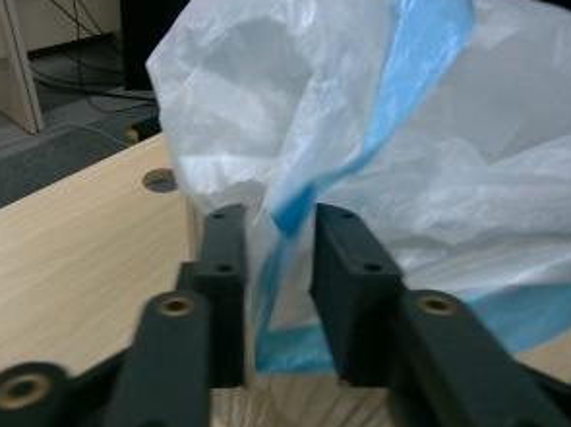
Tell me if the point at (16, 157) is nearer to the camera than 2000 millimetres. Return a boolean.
True
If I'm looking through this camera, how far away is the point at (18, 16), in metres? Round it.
1.37 metres
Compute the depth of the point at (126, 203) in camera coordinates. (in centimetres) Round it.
47 centimetres
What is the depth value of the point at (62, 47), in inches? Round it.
85 inches
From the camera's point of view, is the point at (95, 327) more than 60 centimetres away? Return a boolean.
False
